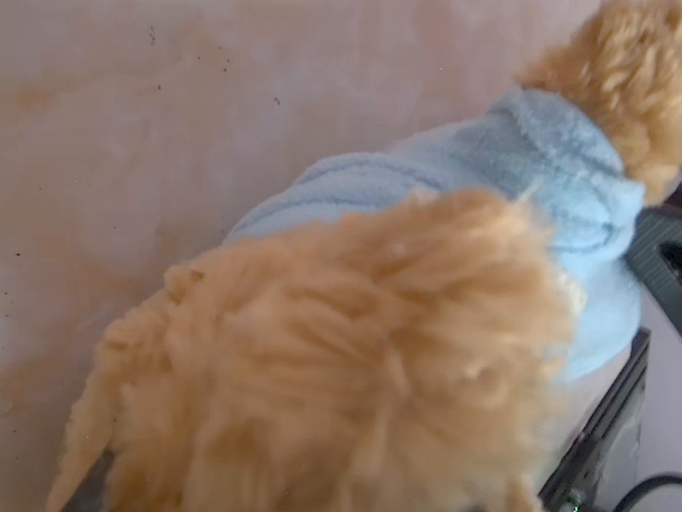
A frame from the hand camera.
what is distance of the surface at (131, 248) to the camera
~0.15 meters
Checking: how far is the surface at (354, 28) from my camera right now?
~0.20 meters
Estimate the camera's range to the surface at (300, 43).
~0.18 meters
Which one is closer to the lens, the surface at (158, 122) or the surface at (609, 282), in this image?
the surface at (158, 122)
The surface at (160, 55) is how far from the camera?
~0.14 meters
